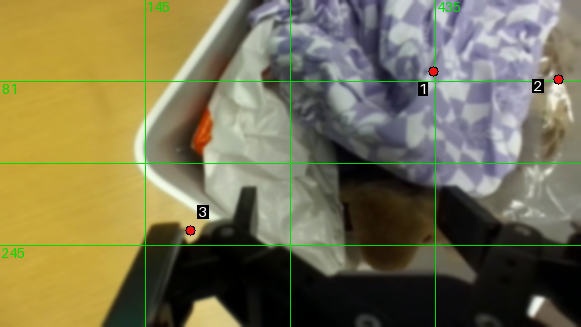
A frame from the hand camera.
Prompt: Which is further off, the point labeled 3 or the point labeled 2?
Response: point labeled 3

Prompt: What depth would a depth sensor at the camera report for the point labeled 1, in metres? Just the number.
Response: 0.198

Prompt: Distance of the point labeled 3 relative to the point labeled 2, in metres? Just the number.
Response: 0.366

